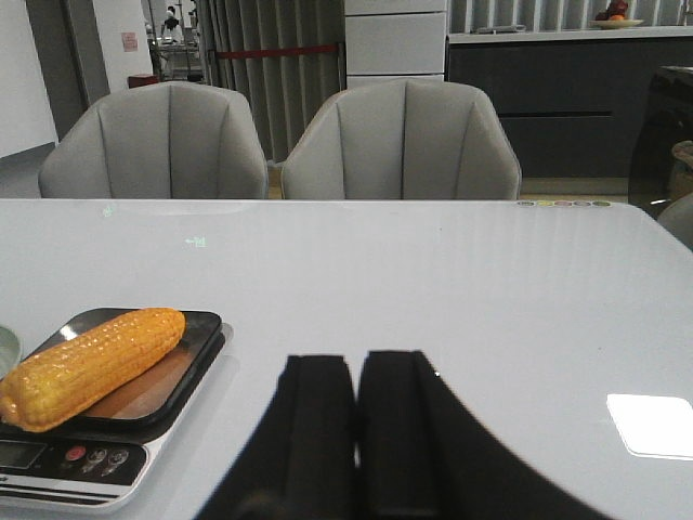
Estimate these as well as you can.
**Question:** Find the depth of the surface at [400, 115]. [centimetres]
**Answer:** approximately 119.8 cm

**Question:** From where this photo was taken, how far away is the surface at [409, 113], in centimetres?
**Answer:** approximately 118.7 cm

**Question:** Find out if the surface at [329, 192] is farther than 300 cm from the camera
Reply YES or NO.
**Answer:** NO

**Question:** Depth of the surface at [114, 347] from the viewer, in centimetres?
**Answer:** approximately 37.3 cm

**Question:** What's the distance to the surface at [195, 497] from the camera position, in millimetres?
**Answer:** approximately 337 mm

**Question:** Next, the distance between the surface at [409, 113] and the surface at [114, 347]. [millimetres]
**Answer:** approximately 945 mm

